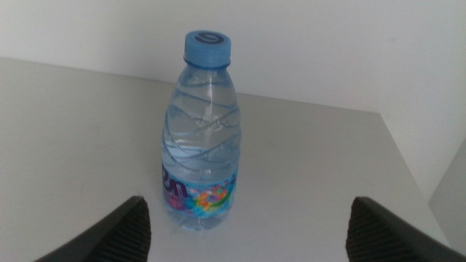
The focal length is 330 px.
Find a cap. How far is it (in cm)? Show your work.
Pixel: (207, 44)
Edges: (185, 49), (230, 49)
Size in the image = 230 - 185 = 45 px
True size ~ 3.0 cm
Depth = focal length * true size / size in the image = 330 * 3.0 / 45 = 22.0 cm
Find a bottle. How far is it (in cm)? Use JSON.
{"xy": [201, 137], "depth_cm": 24.2}
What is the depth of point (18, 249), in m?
0.26
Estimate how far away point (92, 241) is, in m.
0.08
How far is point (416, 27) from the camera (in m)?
0.43
